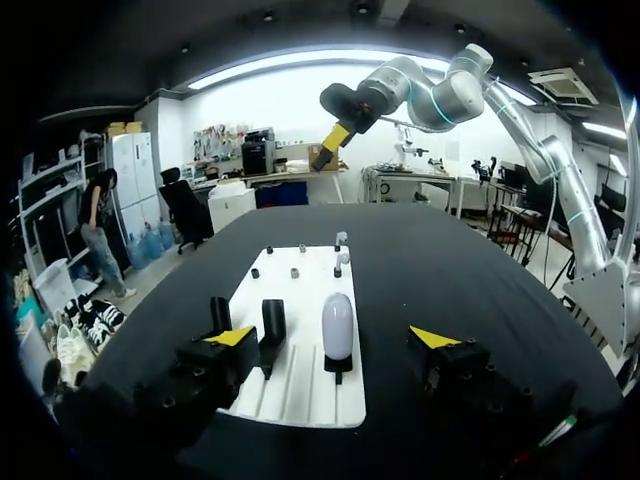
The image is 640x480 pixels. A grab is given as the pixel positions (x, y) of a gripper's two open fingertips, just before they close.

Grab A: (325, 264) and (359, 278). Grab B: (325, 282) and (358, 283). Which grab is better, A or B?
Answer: A

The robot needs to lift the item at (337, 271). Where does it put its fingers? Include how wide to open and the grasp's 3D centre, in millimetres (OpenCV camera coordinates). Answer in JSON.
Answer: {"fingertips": [[327, 270], [356, 270]], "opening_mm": 41, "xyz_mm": [10, 26, 296]}

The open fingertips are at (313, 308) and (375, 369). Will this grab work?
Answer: Yes

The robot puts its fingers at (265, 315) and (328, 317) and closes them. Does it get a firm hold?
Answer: No

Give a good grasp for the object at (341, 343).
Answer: [[309, 340], [366, 339]]

